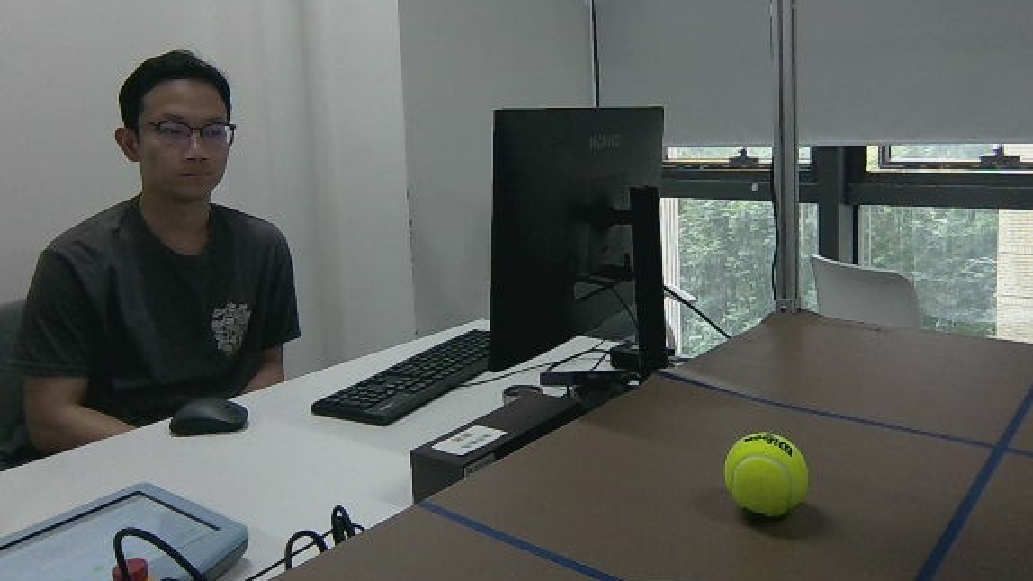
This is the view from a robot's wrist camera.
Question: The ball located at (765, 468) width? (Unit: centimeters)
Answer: It's about 6.7 cm across.

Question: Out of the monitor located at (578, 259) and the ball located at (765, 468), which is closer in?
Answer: The ball is closer.

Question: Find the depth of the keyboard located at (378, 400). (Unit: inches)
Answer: I'd say 48.8 in.

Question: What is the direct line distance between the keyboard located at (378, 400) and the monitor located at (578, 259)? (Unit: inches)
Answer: About 14.8 in, straight-line.

